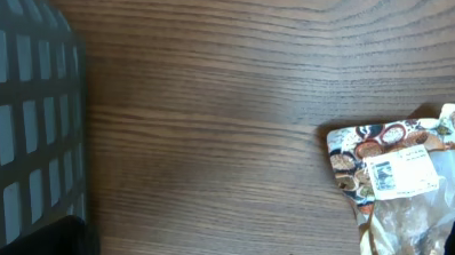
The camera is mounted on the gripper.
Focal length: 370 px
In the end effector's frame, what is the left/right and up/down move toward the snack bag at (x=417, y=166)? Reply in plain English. In the gripper's frame, pointing the fingers straight at the snack bag at (x=417, y=166) calls for a shift of 11.5 centimeters right and 9.8 centimeters down.
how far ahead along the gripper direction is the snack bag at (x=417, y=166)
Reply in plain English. The snack bag at (x=417, y=166) lies ahead of the gripper tips, along the gripper axis, by 16.6 centimeters.
